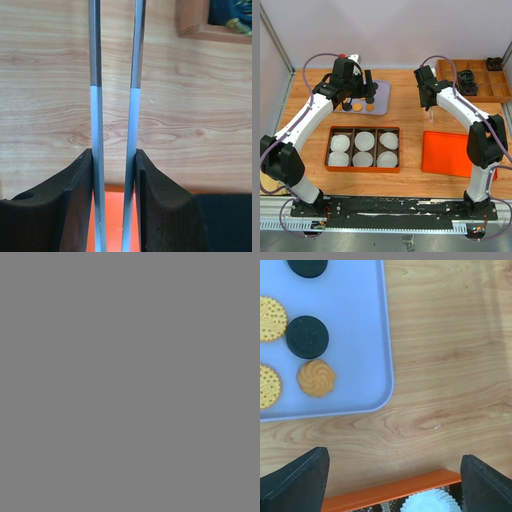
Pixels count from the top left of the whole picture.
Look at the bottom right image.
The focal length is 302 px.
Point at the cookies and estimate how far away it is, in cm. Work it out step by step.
Pixel: (261, 318)
Edge pixels: (263, 296), (263, 341)
Apparent span = 341 − 296 = 45 px
Real span ≈ 4.8 cm
Depth = focal length × real span / apparent span = 302 × 4.8 / 45 = 32.2 cm
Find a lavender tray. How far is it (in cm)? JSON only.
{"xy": [352, 312], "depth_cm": 35.6}
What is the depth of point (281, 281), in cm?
33.1
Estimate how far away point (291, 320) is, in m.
0.335
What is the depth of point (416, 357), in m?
0.384
